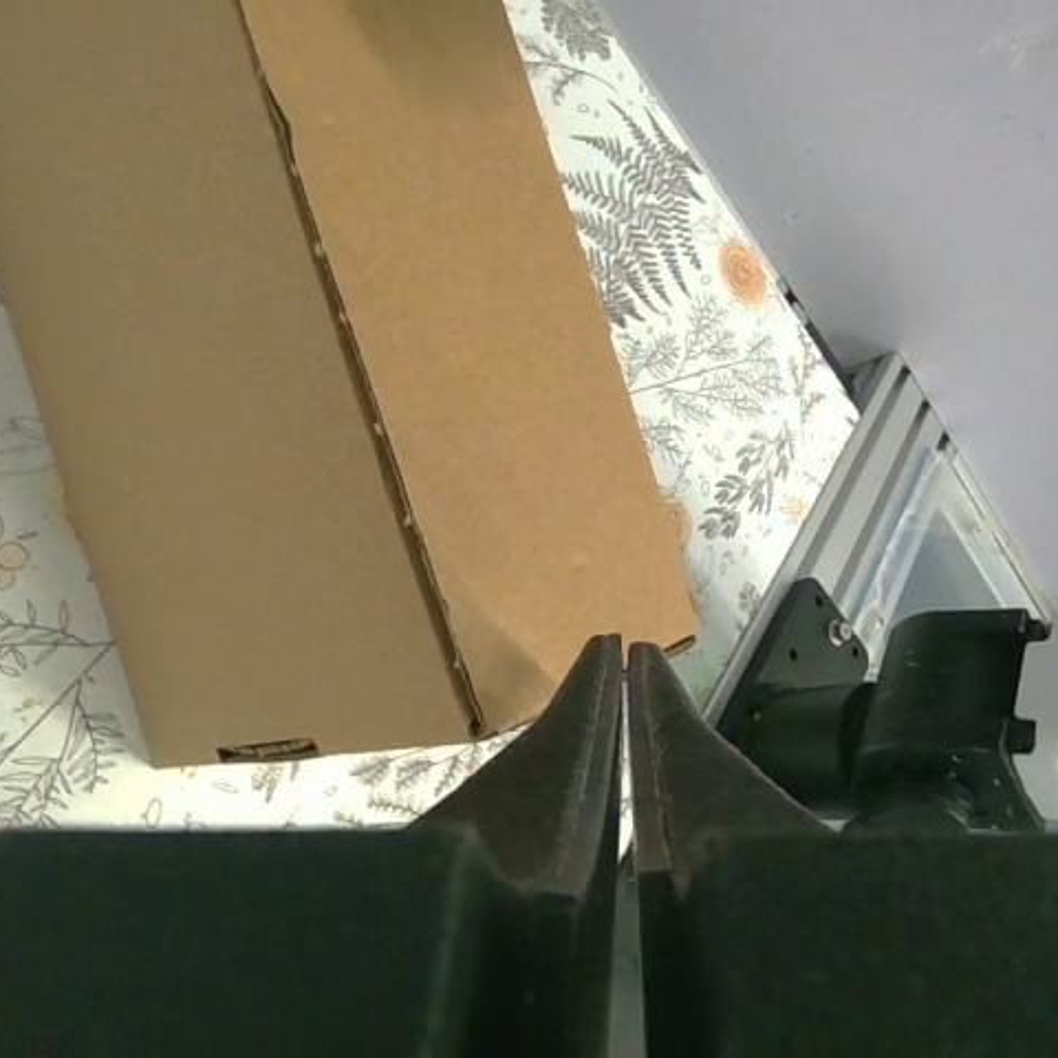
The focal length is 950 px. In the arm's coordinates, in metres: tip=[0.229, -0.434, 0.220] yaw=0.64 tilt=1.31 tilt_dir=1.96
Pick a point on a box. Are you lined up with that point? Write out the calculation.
Box: pixel (375, 523)
Going straight down, the gripper lands at: (170, 761)
Gap right in the image ≈ -0.027 m, after correcting for the viewing angle (in raw pixels, the point is right of the landing spot)
Gap up in the image ≈ 0.025 m
Image right, in the arm's axes = (cos(yaw), sin(yaw)) = (cos(0.64), sin(0.64)) = (0.802, 0.597)
Image up, in the arm's axes = (-sin(yaw), cos(yaw)) = (-0.597, 0.802)
Move = gap right · image right + gap up · image up = -0.027 · (0.802, 0.597) + 0.025 · (-0.597, 0.802) = (-0.037, 0.004) m
Goal = tip + move = (0.229, -0.434) + (-0.037, 0.004) = (0.192, -0.430) m
Length of the move = √((-0.037)² + 0.004²) = 0.037 m
Lined up (within 0.02 m)? 0.037 ≥ 0.02, so no
